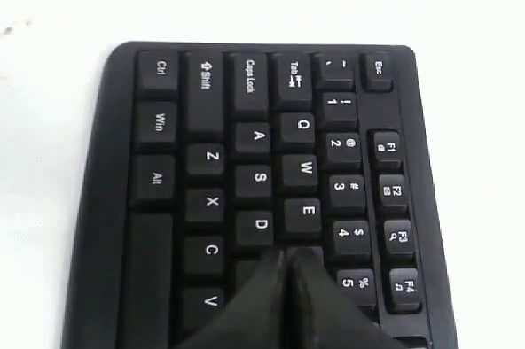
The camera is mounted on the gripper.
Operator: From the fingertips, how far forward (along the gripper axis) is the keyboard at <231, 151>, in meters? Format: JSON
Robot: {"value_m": 0.070}
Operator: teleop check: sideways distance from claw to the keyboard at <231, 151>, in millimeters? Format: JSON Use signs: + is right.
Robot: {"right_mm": -22}
